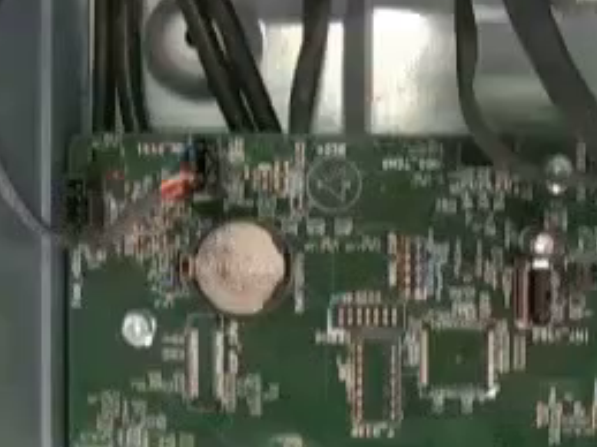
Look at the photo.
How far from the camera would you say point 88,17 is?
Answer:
Roughly 23.2 cm.
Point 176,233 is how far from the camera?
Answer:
Estimated at 21.3 cm.
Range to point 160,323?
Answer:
21.4 cm or so.
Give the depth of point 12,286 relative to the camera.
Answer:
I'd say 19.6 cm.
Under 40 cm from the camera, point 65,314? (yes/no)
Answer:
yes
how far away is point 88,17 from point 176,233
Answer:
My estimate is 6.0 cm.
